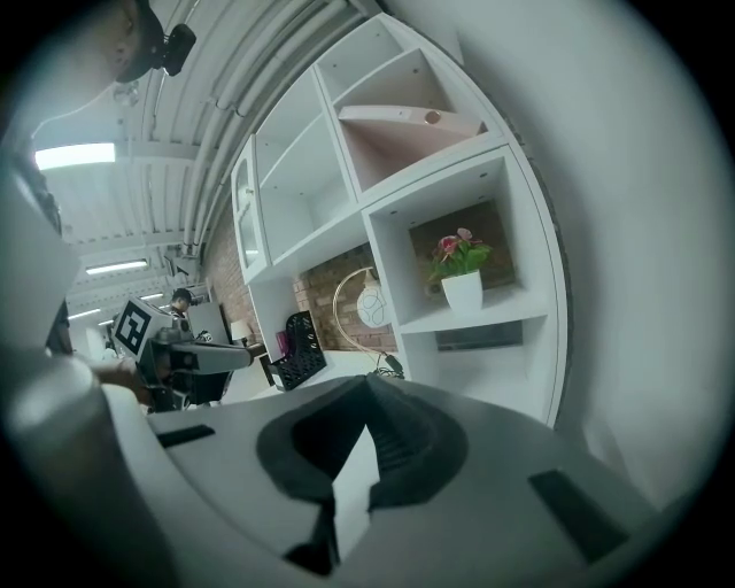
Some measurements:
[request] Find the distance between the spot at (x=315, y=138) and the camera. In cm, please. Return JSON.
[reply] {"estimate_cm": 40.9}
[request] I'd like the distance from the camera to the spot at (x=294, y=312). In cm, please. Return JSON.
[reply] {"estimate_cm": 89.5}
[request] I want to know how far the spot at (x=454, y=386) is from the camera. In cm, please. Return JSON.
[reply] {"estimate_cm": 42.8}
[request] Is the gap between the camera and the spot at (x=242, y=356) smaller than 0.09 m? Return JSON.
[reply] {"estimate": false}
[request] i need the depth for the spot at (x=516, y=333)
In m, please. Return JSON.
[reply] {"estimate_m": 0.396}
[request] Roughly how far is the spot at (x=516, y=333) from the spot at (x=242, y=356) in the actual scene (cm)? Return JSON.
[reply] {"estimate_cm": 62.2}
